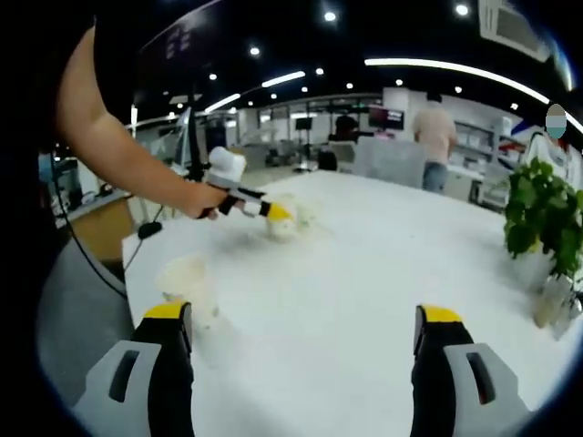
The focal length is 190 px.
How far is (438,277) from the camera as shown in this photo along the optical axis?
31.5cm

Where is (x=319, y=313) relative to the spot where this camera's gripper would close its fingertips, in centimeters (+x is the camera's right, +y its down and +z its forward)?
(1.7, 8.5, 14.2)

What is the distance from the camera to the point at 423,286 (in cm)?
29.9

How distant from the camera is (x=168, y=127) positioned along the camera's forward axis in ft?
15.47

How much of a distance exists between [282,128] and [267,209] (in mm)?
6016

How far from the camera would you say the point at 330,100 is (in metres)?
5.08

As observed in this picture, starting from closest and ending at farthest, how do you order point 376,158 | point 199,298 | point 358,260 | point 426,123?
point 199,298, point 358,260, point 376,158, point 426,123

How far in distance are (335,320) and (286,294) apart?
0.313 ft

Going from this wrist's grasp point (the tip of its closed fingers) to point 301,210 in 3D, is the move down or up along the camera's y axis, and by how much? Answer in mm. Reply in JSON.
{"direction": "up", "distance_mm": 80}

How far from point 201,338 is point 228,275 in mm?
148

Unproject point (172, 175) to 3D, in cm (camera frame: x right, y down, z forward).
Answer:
(-23.2, -8.4, 28.8)

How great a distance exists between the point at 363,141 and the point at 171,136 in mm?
6408

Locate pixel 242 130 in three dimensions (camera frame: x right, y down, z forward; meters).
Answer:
(-1.852, -2.920, 5.535)

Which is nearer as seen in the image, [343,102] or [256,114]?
[343,102]

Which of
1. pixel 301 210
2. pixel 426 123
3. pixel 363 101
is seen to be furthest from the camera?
pixel 363 101

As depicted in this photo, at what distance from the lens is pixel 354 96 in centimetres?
471.4

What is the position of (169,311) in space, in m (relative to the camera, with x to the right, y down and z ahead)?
(-0.075, 0.052, 0.083)

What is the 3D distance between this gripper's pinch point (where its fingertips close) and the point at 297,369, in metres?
0.14

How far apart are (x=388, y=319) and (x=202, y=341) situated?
10.92 inches

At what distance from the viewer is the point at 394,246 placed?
0.43 metres

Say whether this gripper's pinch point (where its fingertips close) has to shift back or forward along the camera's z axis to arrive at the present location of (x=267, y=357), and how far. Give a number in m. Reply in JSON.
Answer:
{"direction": "forward", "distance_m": 0.073}

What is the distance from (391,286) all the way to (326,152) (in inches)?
176.27

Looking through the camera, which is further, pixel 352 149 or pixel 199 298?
pixel 352 149

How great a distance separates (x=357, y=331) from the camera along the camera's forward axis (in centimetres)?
23.4

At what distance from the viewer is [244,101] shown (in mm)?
5189

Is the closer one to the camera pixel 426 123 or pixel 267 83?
pixel 426 123

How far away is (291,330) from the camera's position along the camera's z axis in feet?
0.79
